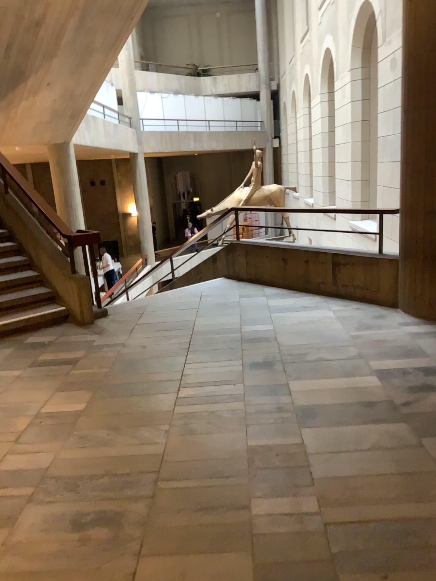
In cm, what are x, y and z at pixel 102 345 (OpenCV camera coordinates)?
(-98, 52, 414)

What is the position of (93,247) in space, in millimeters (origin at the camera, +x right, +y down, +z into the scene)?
(-1276, -378, 4980)

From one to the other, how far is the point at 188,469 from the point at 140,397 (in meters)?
0.88

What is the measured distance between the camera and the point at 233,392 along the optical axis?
317cm

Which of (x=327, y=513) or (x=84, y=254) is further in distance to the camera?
(x=84, y=254)

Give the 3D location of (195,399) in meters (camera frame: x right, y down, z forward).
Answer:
(-0.14, 0.74, 3.11)

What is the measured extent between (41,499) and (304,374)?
1840 millimetres

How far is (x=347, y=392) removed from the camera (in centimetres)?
306

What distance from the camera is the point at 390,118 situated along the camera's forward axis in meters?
4.59

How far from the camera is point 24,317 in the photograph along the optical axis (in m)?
4.63

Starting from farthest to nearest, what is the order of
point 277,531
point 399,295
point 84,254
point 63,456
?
point 84,254 > point 399,295 > point 63,456 > point 277,531

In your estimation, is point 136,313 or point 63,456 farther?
point 136,313

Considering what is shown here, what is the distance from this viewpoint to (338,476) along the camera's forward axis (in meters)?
2.27

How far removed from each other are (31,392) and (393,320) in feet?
9.83

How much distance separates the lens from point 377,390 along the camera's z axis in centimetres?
305

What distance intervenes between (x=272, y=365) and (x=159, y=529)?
1.70 meters

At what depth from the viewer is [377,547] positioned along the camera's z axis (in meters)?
1.87

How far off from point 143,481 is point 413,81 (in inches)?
142

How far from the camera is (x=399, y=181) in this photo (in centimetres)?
423

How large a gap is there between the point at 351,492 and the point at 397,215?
9.52 feet

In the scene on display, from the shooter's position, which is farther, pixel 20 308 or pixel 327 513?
pixel 20 308

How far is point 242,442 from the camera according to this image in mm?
2605

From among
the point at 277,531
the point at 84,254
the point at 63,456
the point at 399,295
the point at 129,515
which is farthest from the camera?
the point at 84,254
